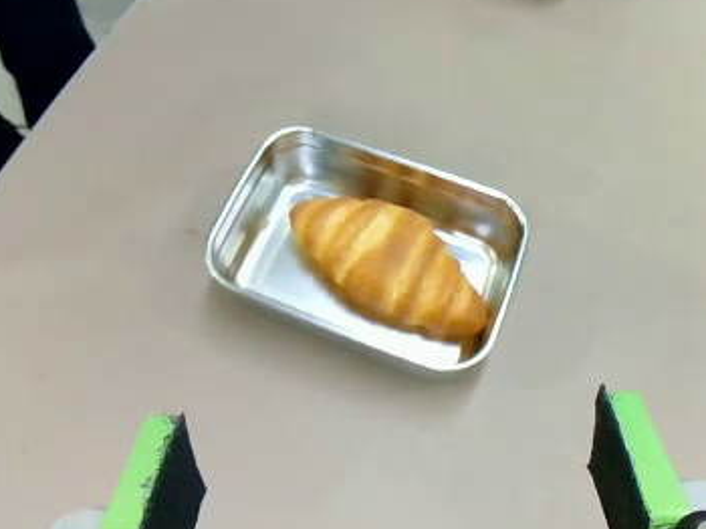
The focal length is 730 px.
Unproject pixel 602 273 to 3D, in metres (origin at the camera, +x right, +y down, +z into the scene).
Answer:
(0.177, 0.008, 0.502)

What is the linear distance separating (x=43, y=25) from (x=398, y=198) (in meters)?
0.767

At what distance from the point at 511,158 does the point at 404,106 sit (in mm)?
94

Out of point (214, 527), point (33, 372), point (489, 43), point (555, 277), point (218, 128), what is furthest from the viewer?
point (489, 43)

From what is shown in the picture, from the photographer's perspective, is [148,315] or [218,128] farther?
[218,128]

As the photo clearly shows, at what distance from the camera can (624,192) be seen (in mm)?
532

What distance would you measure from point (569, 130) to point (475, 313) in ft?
0.627

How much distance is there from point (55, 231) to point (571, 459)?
392 mm

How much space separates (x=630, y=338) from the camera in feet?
1.577

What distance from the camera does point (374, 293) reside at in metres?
0.462

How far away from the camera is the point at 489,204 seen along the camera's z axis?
18.66 inches

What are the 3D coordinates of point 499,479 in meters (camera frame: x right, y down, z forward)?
(0.090, 0.135, 0.439)

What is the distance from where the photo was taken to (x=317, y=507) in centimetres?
43.0

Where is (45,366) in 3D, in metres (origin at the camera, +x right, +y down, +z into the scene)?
(-0.208, 0.071, 0.465)

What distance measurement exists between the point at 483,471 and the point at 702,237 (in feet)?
0.819

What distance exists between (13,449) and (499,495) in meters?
0.314

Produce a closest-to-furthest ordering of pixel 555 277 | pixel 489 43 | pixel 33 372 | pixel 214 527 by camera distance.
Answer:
pixel 214 527 < pixel 33 372 < pixel 555 277 < pixel 489 43

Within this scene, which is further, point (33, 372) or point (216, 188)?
point (216, 188)

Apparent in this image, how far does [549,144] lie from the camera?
550 mm

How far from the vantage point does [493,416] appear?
45.7 cm

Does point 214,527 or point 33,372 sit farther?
point 33,372

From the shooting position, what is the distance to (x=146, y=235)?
50.9 centimetres

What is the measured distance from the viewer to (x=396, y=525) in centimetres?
42.6
